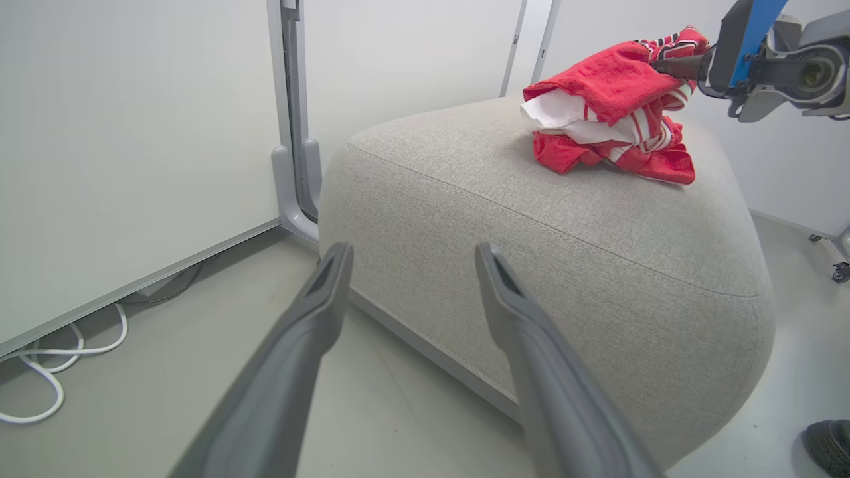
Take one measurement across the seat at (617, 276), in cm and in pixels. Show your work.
Actual size ≈ 53.1 cm
Endpoints: (324, 176), (775, 330)
Size in the image = √((775 − 324)² + (330 − 176)²) = 477 px
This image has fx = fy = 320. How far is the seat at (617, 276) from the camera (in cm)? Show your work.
Distance from the camera = focal length × actual size / size in the image = 320 × 53.1 / 477 = 35.6 cm
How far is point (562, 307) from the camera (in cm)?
30.7
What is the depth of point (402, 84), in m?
0.907
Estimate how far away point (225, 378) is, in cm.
48.9
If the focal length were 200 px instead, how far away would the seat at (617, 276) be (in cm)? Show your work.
Distance from the camera = focal length × actual size / size in the image = 200 × 53.1 / 477 = 22.3 cm
